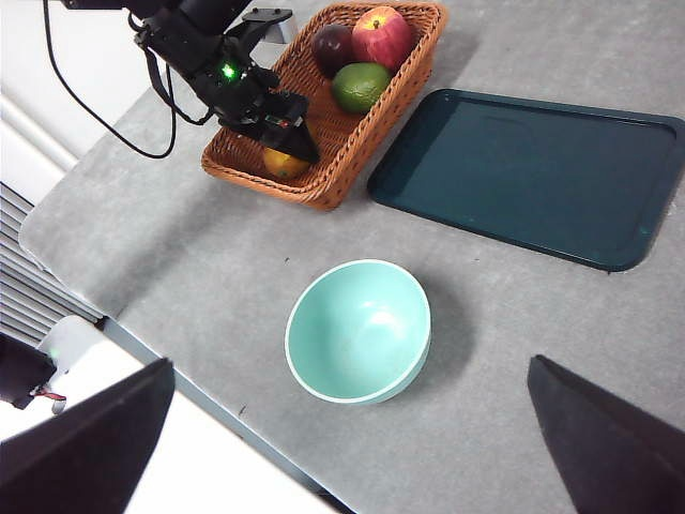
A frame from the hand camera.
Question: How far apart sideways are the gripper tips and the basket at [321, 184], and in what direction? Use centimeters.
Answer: 2.8 left

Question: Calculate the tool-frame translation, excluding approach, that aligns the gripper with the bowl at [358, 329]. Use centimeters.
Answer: 0.6 right / 14.6 down

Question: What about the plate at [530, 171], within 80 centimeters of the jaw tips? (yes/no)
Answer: Yes

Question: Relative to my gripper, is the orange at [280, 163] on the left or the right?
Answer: left

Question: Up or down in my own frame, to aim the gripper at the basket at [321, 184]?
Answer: down

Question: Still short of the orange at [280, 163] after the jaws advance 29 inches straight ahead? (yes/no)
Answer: No

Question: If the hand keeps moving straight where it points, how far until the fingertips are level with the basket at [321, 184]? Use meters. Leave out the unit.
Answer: 0.352

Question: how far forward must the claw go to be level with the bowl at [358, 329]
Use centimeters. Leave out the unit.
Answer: 27.6

